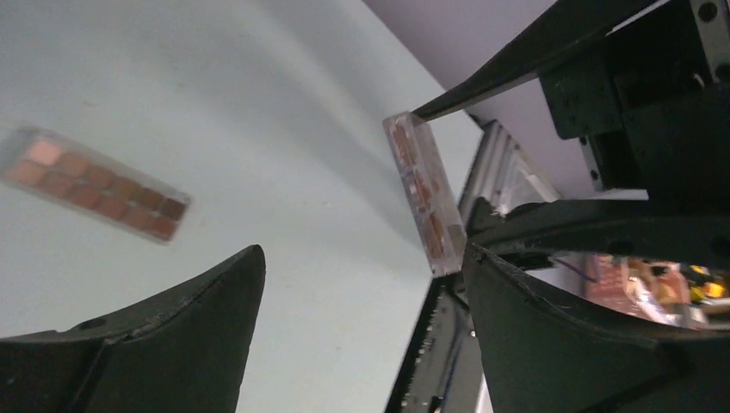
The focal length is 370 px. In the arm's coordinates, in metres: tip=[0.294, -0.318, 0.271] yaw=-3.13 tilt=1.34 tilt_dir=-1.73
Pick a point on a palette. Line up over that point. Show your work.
Palette: at (52, 167)
Where the gripper would land: (205, 316)
Error right in the picture ≈ -0.143 m
Error up in the picture ≈ 0.110 m
Picture right, in the arm's axes = (cos(yaw), sin(yaw)) = (cos(-3.13), sin(-3.13)) = (-1.000, -0.012)
Picture up, in the arm's axes = (-sin(yaw), cos(yaw)) = (0.012, -1.000)
Move = error right · picture right + error up · picture up = -0.143 · (-1.000, -0.012) + 0.110 · (0.012, -1.000) = (0.144, -0.108) m
Target = tip + move = (0.294, -0.318) + (0.144, -0.108) = (0.438, -0.426) m
Length of the move = √(0.144² + (-0.108)²) = 0.180 m
Lined up before moving (within 0.02 m)? 0.180 ≥ 0.02, so no
